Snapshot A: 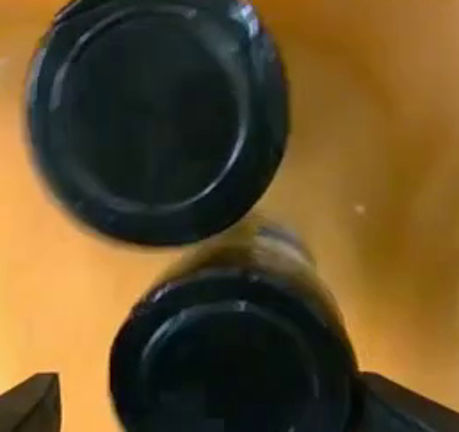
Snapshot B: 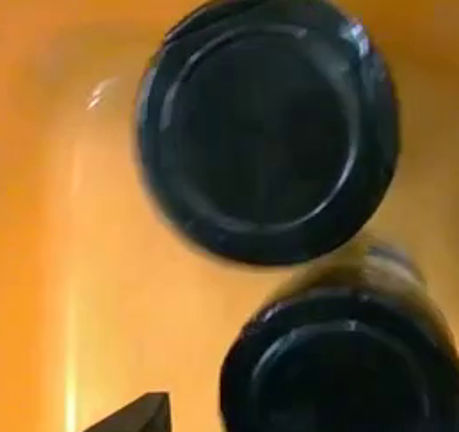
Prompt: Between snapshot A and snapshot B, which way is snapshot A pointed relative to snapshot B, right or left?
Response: right

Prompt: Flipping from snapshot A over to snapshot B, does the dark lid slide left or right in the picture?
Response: right

